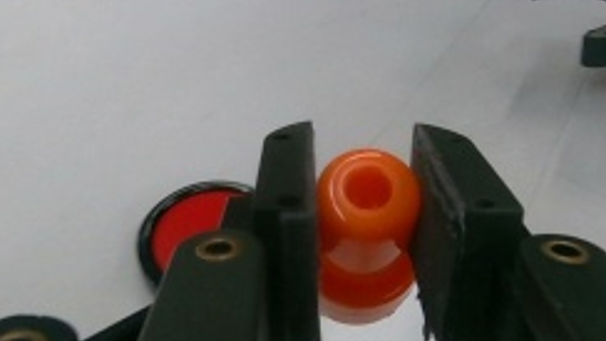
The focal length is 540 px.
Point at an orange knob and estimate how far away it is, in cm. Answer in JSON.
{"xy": [366, 182], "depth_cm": 10.5}
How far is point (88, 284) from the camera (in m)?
0.23
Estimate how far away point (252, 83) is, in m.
0.33
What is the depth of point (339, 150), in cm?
30.0
